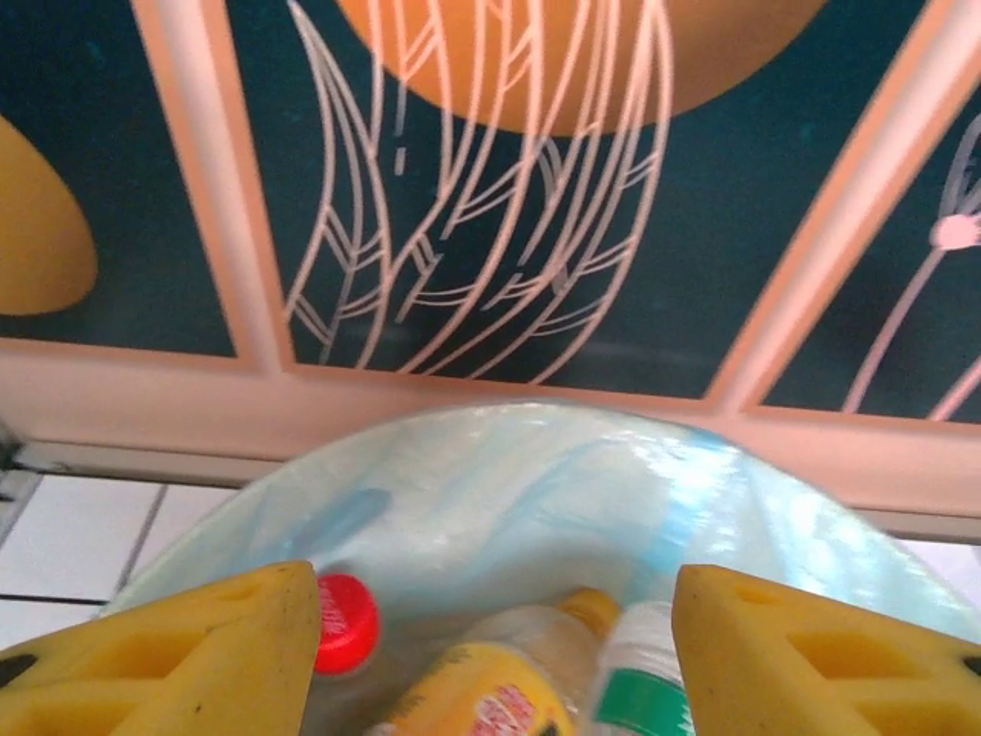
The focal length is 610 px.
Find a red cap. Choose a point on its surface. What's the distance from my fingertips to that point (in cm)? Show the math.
Where the fingertips would meet: at (496, 592), depth ≈ 9.4 cm
Red cap: at (348, 609), depth ≈ 20.6 cm
Forward = object depth - fingertip depth = 20.6 - 9.4 = 11.2 cm
Right of the fingertips ≈ -4.9 cm
Down from the fingertips ≈ 4.7 cm
Straight-line distance = sqrt(forward^2 + right^2 + down^2) = sqrt(11.2^2 + (-4.9)^2 + 4.7^2) = 13.1 cm
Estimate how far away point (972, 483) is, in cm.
52.7
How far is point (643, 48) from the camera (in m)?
0.28
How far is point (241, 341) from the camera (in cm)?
43.0
